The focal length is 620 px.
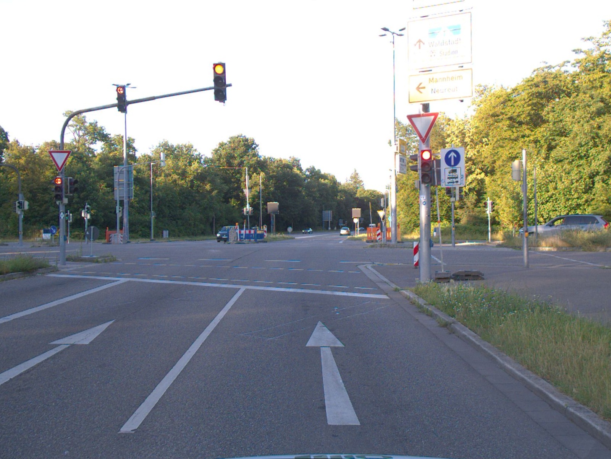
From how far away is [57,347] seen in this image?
759 centimetres

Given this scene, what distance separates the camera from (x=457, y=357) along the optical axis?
7266 millimetres

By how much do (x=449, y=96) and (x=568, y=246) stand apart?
1496 cm

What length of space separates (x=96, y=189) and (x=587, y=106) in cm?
5572

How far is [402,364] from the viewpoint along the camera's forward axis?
266 inches

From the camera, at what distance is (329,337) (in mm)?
8302

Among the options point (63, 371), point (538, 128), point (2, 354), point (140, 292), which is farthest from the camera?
point (538, 128)

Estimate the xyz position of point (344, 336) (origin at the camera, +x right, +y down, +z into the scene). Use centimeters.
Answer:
(52, 137, 828)

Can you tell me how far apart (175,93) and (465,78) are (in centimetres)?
1018

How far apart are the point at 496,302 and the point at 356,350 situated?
3.35 meters

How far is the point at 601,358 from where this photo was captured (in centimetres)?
593

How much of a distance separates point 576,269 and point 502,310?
9.55m

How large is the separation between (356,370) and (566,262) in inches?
643

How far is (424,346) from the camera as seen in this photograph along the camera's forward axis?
784 cm

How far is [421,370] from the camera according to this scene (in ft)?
21.4

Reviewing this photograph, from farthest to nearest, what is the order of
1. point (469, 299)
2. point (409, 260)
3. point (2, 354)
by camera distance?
point (409, 260) → point (469, 299) → point (2, 354)

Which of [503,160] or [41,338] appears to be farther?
[503,160]

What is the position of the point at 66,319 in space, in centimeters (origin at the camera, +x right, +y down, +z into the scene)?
(-377, 136, 977)

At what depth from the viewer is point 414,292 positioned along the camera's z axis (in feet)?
41.8

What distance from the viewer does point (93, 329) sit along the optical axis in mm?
8837

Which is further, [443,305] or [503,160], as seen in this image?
[503,160]

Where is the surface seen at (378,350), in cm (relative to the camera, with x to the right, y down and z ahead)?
(88, 139, 741)

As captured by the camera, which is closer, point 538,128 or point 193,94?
point 193,94
